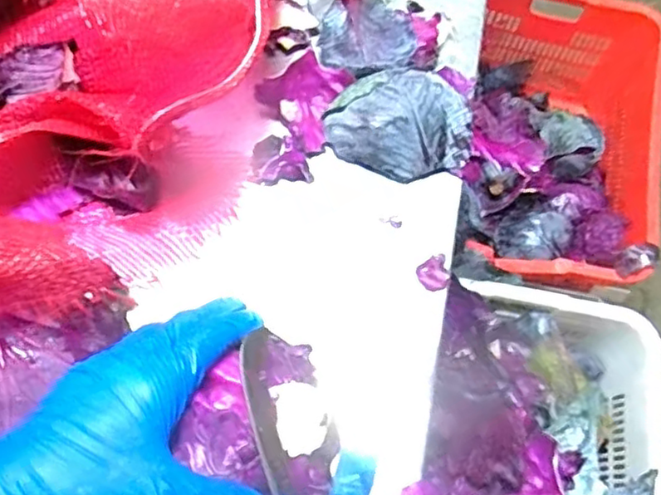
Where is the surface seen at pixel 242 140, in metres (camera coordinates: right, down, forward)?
(-0.071, -0.087, 0.530)

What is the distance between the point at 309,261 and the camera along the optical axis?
50.1 cm

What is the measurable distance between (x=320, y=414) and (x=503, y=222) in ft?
2.793

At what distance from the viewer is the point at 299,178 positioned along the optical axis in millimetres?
517

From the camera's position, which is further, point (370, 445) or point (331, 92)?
point (331, 92)

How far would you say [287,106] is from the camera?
1.735ft

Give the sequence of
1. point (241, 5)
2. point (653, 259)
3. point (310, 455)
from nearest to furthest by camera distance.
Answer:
point (310, 455) < point (241, 5) < point (653, 259)

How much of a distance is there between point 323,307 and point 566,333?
28.41 inches

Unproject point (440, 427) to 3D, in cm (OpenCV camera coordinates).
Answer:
(12.8, 20.9, 75.8)

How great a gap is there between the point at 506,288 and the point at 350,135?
57.0 centimetres

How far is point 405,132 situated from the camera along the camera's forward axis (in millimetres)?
500

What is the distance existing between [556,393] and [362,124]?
61.2cm

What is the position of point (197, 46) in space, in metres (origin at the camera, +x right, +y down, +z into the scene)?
(-0.083, -0.125, 0.405)

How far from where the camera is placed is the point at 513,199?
115.6 cm

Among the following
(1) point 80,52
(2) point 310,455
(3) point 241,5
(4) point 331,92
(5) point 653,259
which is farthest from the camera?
(5) point 653,259

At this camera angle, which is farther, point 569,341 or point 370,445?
point 569,341

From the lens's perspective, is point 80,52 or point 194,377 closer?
point 194,377

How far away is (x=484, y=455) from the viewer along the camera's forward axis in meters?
0.769

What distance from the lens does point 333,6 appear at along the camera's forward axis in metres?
0.576

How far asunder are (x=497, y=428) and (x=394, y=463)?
385mm

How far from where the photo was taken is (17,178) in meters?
0.474

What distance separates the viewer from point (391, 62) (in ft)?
1.803

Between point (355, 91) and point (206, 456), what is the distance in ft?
1.014
